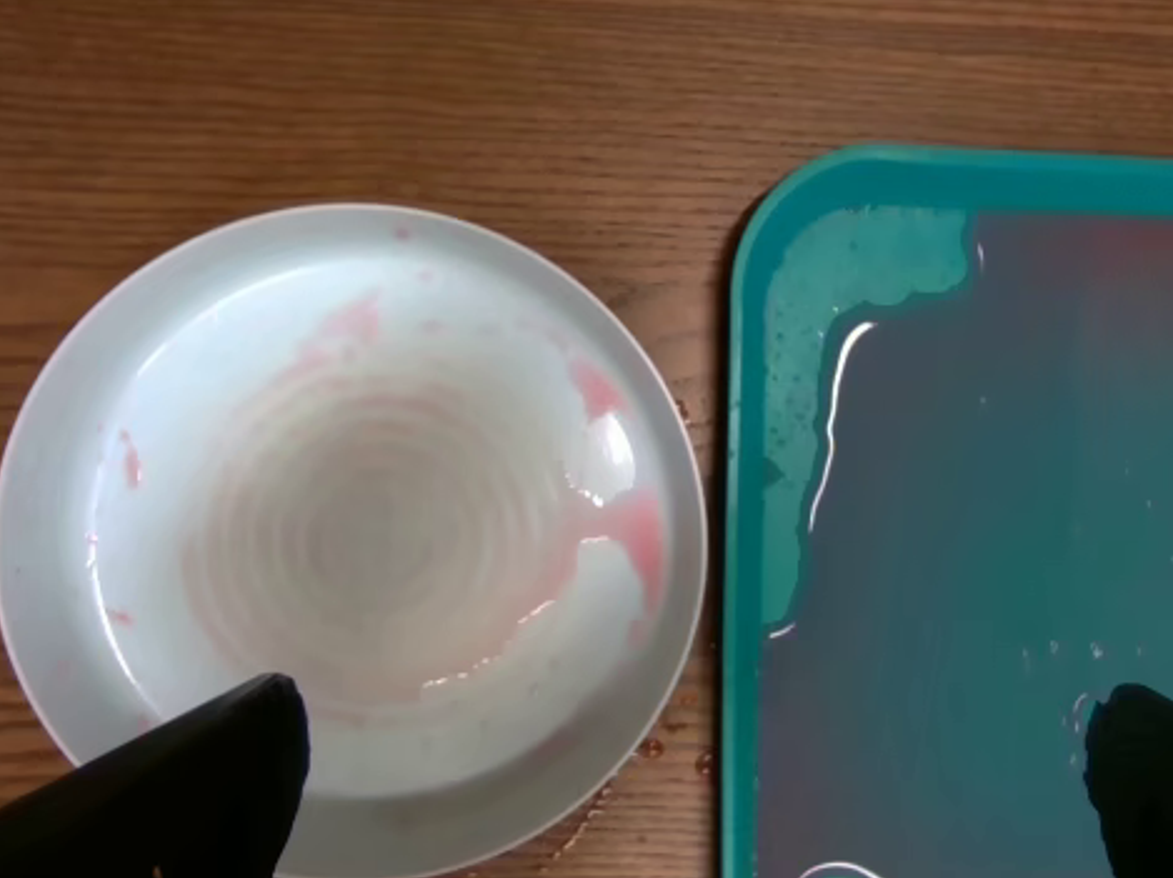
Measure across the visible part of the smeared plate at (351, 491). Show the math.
Physical span ≈ 18.8 cm
Edge pixels: (46, 369), (663, 700)
Span in pixels = sqrt((663 - 46)^2 + (700 - 369)^2) = 700 px
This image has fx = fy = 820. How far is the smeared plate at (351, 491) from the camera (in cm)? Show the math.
Depth = focal length * physical span / span in pixels = 820 * 18.8 / 700 = 22.0 cm
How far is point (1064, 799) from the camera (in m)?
0.276
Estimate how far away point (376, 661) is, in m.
0.245
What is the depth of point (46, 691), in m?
0.213
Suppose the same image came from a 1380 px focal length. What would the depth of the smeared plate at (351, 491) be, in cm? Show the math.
Depth = focal length * physical span / span in pixels = 1380 * 18.8 / 700 = 37.1 cm
